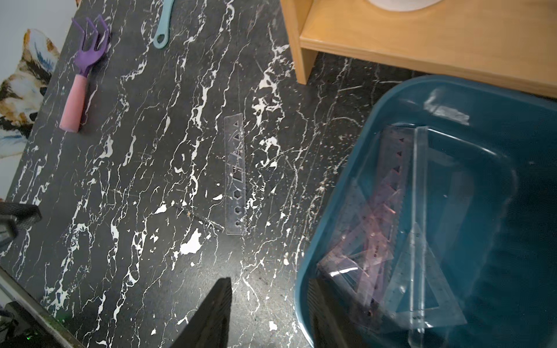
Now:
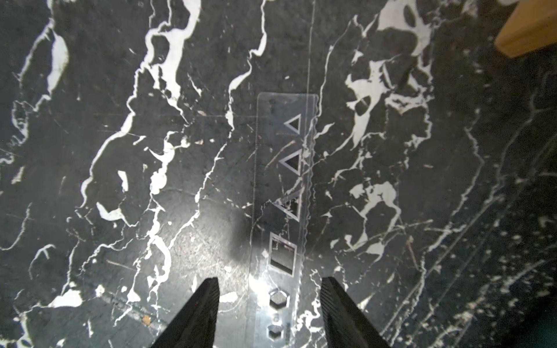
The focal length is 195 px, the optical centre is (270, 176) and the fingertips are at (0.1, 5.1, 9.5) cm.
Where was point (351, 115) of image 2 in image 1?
[255, 117]
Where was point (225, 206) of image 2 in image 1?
[216, 158]
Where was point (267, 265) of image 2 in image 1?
[232, 179]
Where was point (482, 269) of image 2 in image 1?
[321, 164]
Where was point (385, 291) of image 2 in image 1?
[281, 183]
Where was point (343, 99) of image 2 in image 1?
[252, 112]
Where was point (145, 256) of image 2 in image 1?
[189, 185]
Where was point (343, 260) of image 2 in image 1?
[261, 172]
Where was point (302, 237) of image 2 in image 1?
[243, 165]
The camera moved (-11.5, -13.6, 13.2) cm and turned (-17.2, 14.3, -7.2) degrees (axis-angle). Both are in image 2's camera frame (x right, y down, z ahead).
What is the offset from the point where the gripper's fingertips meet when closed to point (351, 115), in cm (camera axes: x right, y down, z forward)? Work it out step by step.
Match in image 1: (255, 117)
Lens distortion: small
With the camera's turn undone = (255, 117) rotated by (17.2, -14.3, 7.2) degrees = (211, 33)
Parallax in x = 211 - 351 = -140 px
Pixels from centre = 211 - 270 = -59 px
Depth = (focal length × move right - pixels from centre × move ahead) / parallax = (195 × (-11.5) - (-59) × 13.2) / (-140) = (-2242.5 - (-778.8)) / (-140) = -1463.7 / (-140) = 10.5 cm
Right of the camera ≈ 4.3 cm
Down from the camera ≈ -3.0 cm
From the fingertips = (right, down, depth) - fingertips = (4.3, -3.0, 10.5) - (0.1, 5.1, 9.5) = (4.2, -8.1, 1.0) cm
Between the fingers? no
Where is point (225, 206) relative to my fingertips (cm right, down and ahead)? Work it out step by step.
Match in image 1: (216, 158)
Lens distortion: small
With the camera's turn undone = (216, 158) rotated by (17.2, -14.3, 7.2) degrees = (158, 77)
Parallax in y = 77 - 206 = -129 px
Pixels from centre = 77 - 176 = -99 px
Depth = (focal length × move down - pixels from centre × move ahead) / parallax = (195 × (-13.6) - (-99) × 13.2) / (-129) = (-2652 - (-1306.8)) / (-129) = -1345.2 / (-129) = 10.4 cm
Right of the camera = (x - centre x) × depth / focal length = (225 - 270) × 10.4 / 195 = -2.4 cm
Down from the camera = (y - centre y) × depth / focal length = (206 - 176) × 10.4 / 195 = 1.6 cm
From the fingertips = (right, down, depth) - fingertips = (-2.4, 1.6, 10.4) - (0.1, 5.1, 9.5) = (-2.5, -3.5, 0.9) cm
Between the fingers? no
